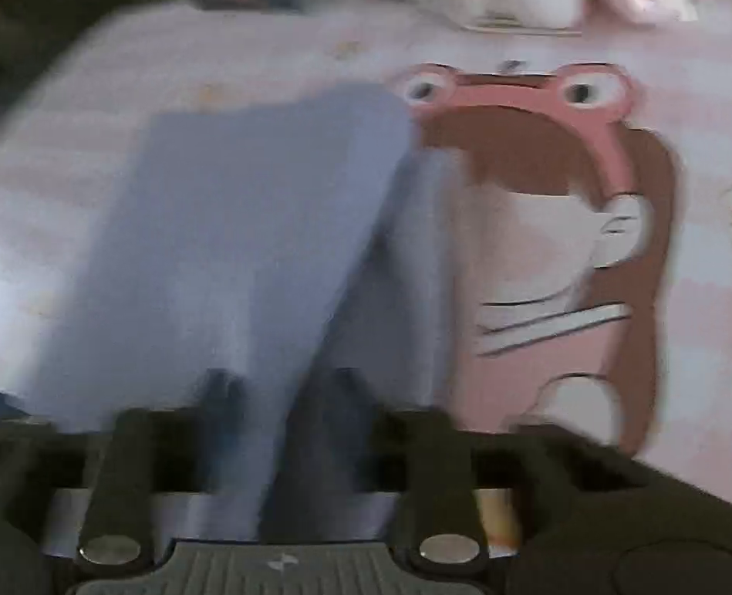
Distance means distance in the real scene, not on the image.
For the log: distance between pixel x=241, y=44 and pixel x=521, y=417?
It comes to 35.7 cm.
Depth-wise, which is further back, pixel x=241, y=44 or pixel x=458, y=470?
Pixel x=241, y=44 is deeper.
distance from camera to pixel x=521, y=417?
Somewhere near 18.8 cm.
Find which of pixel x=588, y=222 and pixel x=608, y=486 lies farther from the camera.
The farther one is pixel x=588, y=222.
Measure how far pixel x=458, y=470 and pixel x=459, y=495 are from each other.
That's roughly 0.7 cm.
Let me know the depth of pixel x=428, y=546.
About 6.2 cm from the camera.
